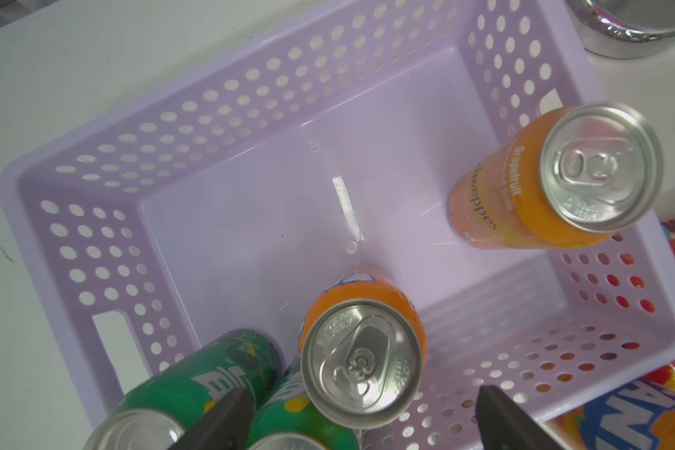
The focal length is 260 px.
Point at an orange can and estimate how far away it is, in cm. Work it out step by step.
Location: (571, 182)
Opposite edges: (545, 113), (564, 247)
Size in pixels = √((564 - 545)² + (247 - 113)²) = 135 px
Physical size ≈ 6.3 cm
Depth = focal length · physical size / size in pixels = 260 · 6.3 / 135 = 12.1 cm
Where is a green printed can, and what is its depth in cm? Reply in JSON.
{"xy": [292, 434], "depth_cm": 12.0}
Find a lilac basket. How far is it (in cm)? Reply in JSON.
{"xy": [282, 170], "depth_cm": 23.4}
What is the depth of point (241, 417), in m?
0.09
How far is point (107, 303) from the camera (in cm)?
17.6
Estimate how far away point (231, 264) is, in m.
0.23
